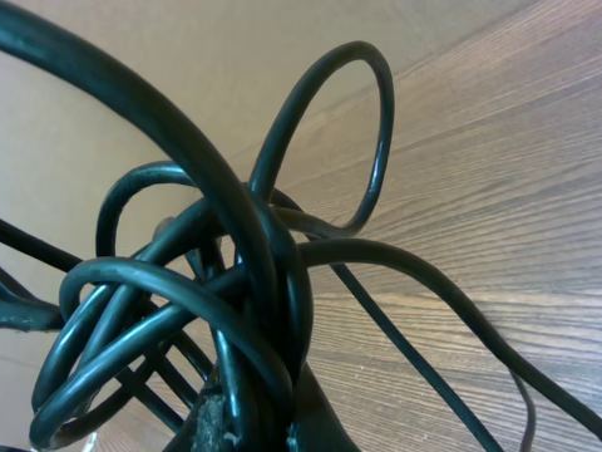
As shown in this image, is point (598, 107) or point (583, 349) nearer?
point (583, 349)

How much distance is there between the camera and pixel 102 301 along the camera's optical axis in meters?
0.094

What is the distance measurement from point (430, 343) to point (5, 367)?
2.723 feet

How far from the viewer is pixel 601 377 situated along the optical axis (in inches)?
11.56

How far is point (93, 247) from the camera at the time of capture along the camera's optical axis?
3.013 feet

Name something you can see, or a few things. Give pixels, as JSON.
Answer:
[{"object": "thin black cables", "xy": [256, 289]}]

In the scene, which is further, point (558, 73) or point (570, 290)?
point (558, 73)

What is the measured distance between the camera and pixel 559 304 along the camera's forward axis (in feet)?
1.094

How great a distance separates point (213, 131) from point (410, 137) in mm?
533

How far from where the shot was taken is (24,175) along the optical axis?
850mm

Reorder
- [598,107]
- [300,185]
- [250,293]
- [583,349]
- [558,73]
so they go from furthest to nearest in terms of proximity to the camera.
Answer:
[300,185], [558,73], [598,107], [583,349], [250,293]

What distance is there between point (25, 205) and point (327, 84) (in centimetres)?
68.5

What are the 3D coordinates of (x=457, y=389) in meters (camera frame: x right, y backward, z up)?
(0.134, -0.359, -0.141)

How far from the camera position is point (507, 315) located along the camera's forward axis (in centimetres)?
35.8

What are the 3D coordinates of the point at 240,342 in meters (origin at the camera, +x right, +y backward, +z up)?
(-0.011, -0.074, -0.021)

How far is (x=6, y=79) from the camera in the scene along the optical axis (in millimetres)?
850

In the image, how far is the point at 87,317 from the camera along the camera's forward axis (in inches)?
3.74

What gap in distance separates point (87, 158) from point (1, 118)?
0.186 m
